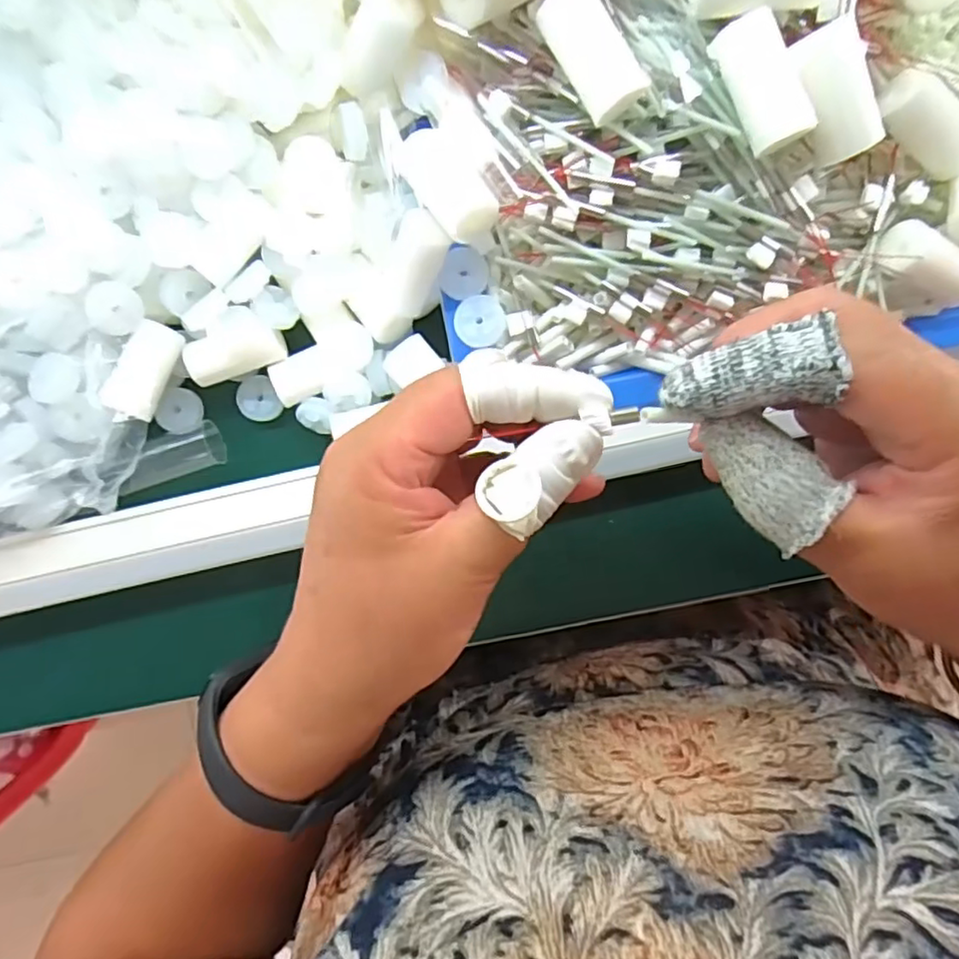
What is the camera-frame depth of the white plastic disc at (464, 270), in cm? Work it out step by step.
Edges: (458, 245), (458, 302)
Real span across the view ≈ 2.4 cm
Apparent span = 302 - 245 = 57 px
Focal length ≈ 640 px
Depth = focal length · real span / apparent span = 640 · 2.4 / 57 = 26.9 cm
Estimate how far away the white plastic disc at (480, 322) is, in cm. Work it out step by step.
Edges: (480, 294), (480, 348)
Real span across the view ≈ 2.2 cm
Apparent span = 348 - 294 = 54 px
Depth = focal length · real span / apparent span = 640 · 2.2 / 54 = 26.1 cm
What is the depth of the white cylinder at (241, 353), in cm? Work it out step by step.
Edges: (187, 371), (283, 338)
Real span across the view ≈ 4.4 cm
Apparent span = √((283 - 187)² + (371 - 338)²) = 102 px
Depth = focal length · real span / apparent span = 640 · 4.4 / 102 = 27.6 cm
